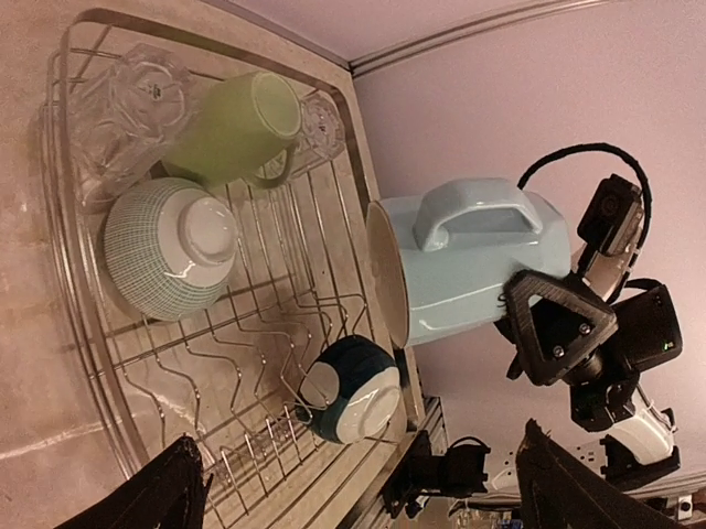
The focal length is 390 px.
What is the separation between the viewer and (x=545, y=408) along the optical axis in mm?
709

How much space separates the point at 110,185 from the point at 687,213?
2.686ft

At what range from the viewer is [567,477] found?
6.6cm

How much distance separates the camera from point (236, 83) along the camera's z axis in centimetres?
24.7

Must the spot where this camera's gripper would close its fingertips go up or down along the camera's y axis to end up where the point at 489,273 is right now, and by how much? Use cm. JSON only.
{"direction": "up", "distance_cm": 4.6}

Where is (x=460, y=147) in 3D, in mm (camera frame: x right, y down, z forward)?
(204, -227, 708)

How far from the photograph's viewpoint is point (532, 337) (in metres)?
0.20

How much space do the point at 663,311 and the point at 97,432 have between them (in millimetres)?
440

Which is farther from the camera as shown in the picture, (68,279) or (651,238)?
(651,238)

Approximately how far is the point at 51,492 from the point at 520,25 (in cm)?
91.7

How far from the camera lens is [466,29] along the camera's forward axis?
0.64 metres

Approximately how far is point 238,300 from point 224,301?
20mm

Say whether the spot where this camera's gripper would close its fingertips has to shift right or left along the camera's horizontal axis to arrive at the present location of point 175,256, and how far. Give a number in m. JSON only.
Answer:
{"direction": "left", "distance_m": 0.117}

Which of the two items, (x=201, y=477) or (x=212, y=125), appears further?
(x=212, y=125)

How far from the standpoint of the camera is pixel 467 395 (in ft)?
2.59

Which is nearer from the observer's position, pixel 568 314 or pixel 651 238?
pixel 568 314

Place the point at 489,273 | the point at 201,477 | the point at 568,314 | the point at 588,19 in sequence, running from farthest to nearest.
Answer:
the point at 588,19 → the point at 568,314 → the point at 489,273 → the point at 201,477

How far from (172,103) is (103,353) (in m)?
0.18

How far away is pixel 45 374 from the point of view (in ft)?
0.65

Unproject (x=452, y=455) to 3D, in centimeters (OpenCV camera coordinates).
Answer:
(16.5, 31.8, 58.5)

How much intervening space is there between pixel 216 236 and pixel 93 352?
12.8 centimetres

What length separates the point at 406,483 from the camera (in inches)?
23.16

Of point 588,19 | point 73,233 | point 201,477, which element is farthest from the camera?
point 588,19

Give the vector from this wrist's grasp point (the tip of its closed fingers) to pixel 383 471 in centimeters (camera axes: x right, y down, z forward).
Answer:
(4.5, 27.4, 46.2)

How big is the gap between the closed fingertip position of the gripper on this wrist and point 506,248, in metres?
0.13

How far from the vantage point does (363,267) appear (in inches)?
24.02

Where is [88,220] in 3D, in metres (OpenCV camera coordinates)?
(-0.200, -0.033, 0.246)
